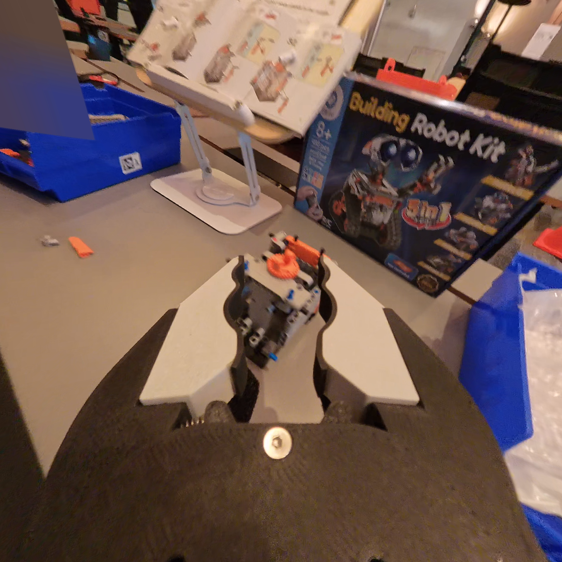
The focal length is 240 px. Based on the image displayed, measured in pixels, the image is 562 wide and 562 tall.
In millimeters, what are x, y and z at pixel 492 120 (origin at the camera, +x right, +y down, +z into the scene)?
(223, -169, 248)

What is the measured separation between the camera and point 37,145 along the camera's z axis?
304 millimetres

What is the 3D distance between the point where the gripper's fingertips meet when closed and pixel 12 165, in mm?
446

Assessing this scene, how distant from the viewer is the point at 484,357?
24.9cm

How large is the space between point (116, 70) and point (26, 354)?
131.4cm

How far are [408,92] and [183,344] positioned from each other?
0.383m

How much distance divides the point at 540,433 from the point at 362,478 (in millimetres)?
217

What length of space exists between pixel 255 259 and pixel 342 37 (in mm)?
285

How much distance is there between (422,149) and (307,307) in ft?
0.840

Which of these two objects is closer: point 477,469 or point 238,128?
point 477,469

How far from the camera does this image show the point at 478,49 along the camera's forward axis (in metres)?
3.828

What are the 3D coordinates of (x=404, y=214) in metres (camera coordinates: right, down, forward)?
(0.183, -0.098, 0.349)

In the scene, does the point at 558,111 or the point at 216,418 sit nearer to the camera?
the point at 216,418

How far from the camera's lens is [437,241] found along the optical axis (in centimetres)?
33.5

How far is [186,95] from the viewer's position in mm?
336

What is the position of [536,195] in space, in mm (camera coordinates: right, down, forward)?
(268, -89, 247)

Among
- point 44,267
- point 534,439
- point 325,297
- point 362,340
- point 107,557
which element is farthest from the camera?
point 44,267

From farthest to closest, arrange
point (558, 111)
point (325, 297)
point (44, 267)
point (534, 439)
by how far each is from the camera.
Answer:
1. point (558, 111)
2. point (44, 267)
3. point (534, 439)
4. point (325, 297)

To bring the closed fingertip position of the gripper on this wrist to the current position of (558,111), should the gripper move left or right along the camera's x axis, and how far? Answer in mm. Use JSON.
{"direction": "right", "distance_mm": 897}

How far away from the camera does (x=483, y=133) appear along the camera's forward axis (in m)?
0.255

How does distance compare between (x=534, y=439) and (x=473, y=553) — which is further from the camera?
(x=534, y=439)

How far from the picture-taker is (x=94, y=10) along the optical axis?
3.927 meters

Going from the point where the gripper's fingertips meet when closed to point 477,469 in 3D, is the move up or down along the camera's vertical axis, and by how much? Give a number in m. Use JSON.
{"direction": "down", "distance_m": 0.054}

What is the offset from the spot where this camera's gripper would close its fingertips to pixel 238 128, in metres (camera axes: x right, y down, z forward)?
(-0.057, -0.190, 0.163)

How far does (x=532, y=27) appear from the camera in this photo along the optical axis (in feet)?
12.309

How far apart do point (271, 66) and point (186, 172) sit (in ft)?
0.980

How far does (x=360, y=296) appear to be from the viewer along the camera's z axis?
0.326ft
